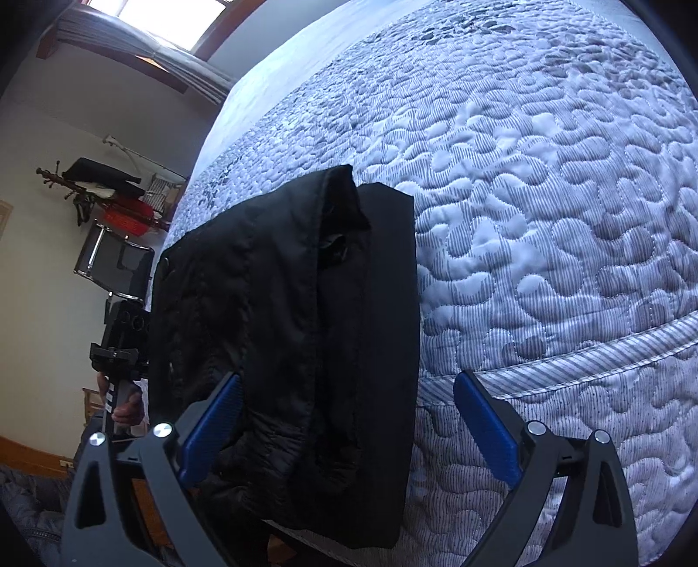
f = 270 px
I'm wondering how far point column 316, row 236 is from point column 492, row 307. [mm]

~95 millimeters

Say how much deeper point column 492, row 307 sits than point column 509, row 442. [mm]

~63 millimeters

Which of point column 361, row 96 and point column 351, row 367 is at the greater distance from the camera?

Point column 361, row 96

